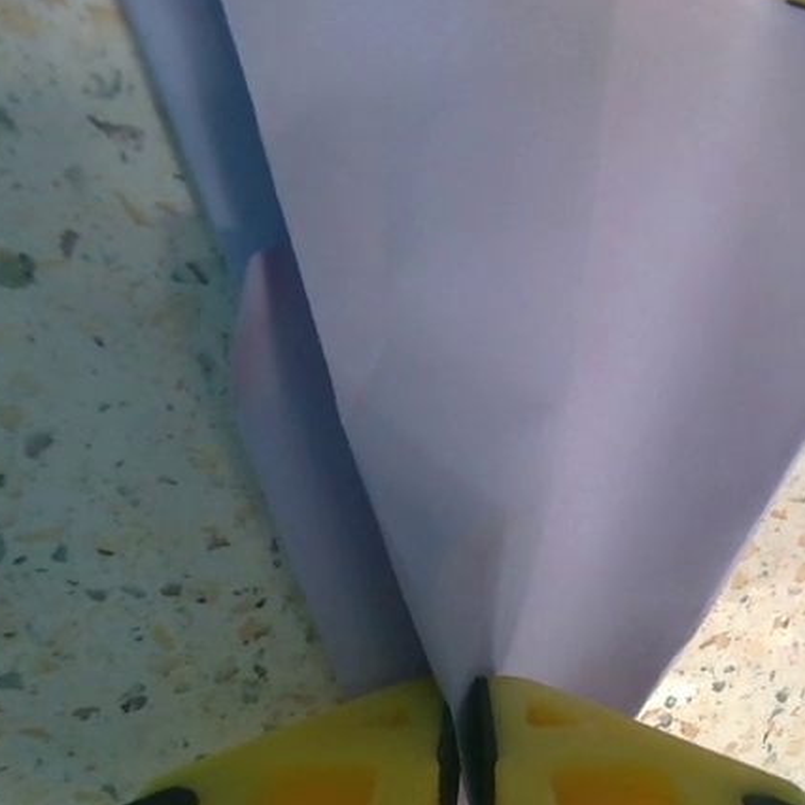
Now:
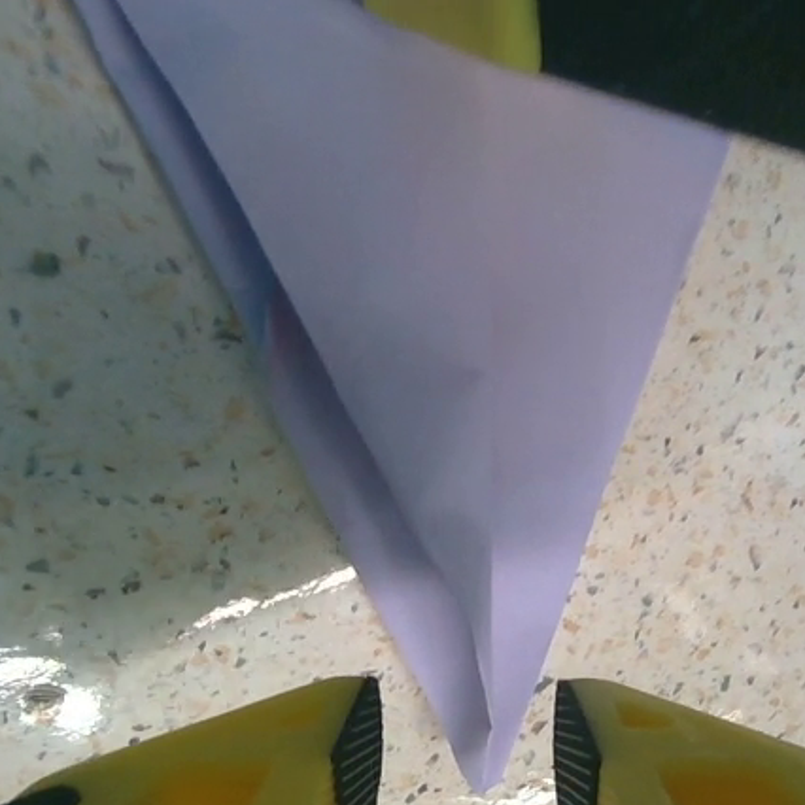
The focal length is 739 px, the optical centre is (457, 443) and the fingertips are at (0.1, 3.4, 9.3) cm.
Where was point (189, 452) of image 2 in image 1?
[215, 528]
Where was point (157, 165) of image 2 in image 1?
[175, 126]
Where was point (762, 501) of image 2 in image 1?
out of view
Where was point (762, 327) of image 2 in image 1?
out of view
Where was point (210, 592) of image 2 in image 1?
[240, 707]
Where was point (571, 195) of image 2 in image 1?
[741, 180]
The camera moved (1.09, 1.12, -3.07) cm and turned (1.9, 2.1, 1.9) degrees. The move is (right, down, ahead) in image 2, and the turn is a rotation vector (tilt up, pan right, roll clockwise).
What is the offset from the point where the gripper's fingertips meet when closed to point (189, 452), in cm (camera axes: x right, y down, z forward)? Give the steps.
Same point in image 1: (215, 528)
Lens distortion: small
With the camera's turn undone = (215, 528) rotated by (-1.9, -2.1, -1.9) degrees = (187, 563)
Shift in y = 563 - 452 = 111 px
Pixels from centre = 563 - 443 = 120 px
Depth = (focal length × move down - pixels from centre × move ahead) / shift = (739 × 1.12 - 120 × (-3.07)) / 111 = (827.68 - (-368.4)) / 111 = 1196.08 / 111 = 10.8 cm
Right of the camera = (x - centre x) × depth / focal length = (189 - 457) × 10.8 / 739 = -3.9 cm
Down from the camera = (y - centre y) × depth / focal length = (452 - 443) × 10.8 / 739 = 0.1 cm
Offset = (right, down, depth) - fingertips = (-3.9, 0.1, 10.8) - (0.1, 3.4, 9.3) = (-4.0, -3.3, 1.5) cm
Between the fingers? no
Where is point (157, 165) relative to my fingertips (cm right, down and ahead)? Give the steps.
Same point in image 1: (175, 126)
Lens distortion: small
With the camera's turn undone = (175, 126) rotated by (-1.9, -2.1, -1.9) degrees = (138, 160)
Shift in x = 138 - 157 = -19 px
Pixels from centre = 138 - 457 = -319 px
Depth = (focal length × move right - pixels from centre × move ahead) / shift = (739 × 1.09 - (-319) × (-3.07)) / (-19) = (805.51 - 979.33) / (-19) = -173.82 / (-19) = 9.1 cm
Right of the camera = (x - centre x) × depth / focal length = (157 - 457) × 9.1 / 739 = -3.7 cm
Down from the camera = (y - centre y) × depth / focal length = (165 - 443) × 9.1 / 739 = -3.4 cm
Offset = (right, down, depth) - fingertips = (-3.7, -3.4, 9.1) - (0.1, 3.4, 9.3) = (-3.8, -6.8, -0.2) cm
Between the fingers? no
